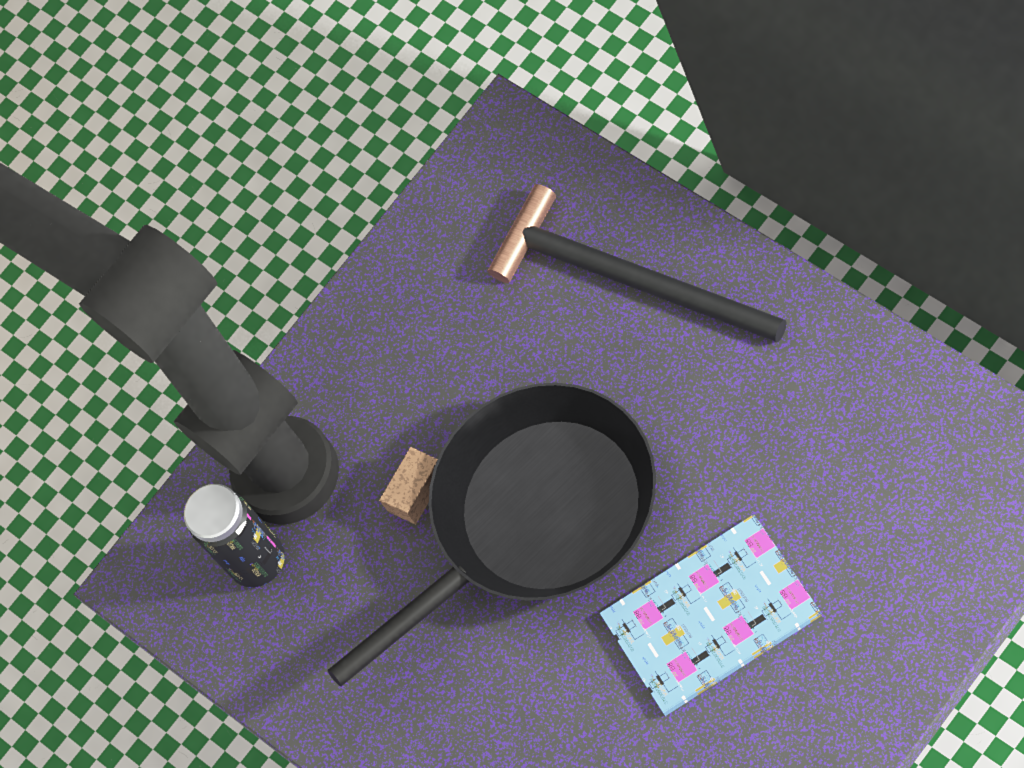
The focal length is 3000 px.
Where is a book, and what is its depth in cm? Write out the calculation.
Pixel: (710, 614)
Edge pixels: (633, 664), (787, 565)
Apparent size = √((787 - 633)² + (664 - 565)²) = 183 px
Physical size ≈ 18.4 cm
Distance = focal length · physical size / apparent size = 3000 · 18.4 / 183 = 301.6 cm
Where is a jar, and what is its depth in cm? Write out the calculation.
Pixel: (234, 535)
Edge pixels: (212, 556), (256, 514)
Apparent size = √((256 - 212)² + (556 - 514)²) = 61 px
Physical size ≈ 6.2 cm
Distance = focal length · physical size / apparent size = 3000 · 6.2 / 61 = 304.9 cm
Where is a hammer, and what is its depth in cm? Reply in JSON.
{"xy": [619, 270], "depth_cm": 317.6}
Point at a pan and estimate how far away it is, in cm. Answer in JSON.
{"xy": [530, 503], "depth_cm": 311.6}
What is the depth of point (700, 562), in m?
3.035
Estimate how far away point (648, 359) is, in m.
3.153
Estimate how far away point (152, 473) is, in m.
3.988
